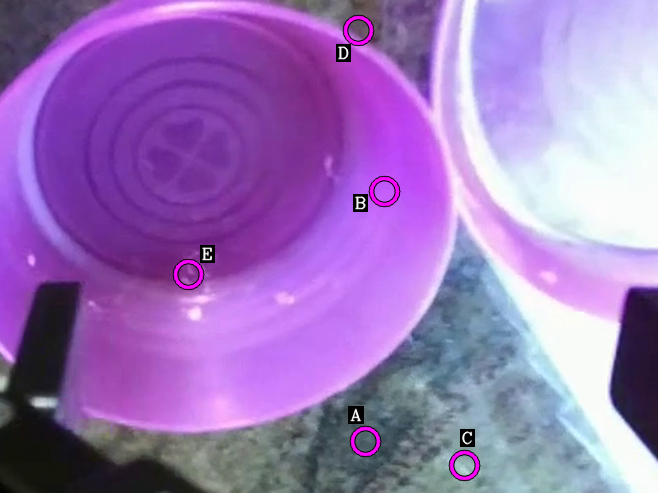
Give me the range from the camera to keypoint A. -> 13.7 inches
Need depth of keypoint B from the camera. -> 10.5 inches
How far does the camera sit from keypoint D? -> 10.4 inches
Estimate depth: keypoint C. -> 14.3 inches
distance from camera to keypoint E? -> 11.4 inches
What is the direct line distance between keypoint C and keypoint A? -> 1.5 inches
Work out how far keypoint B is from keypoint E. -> 2.5 inches
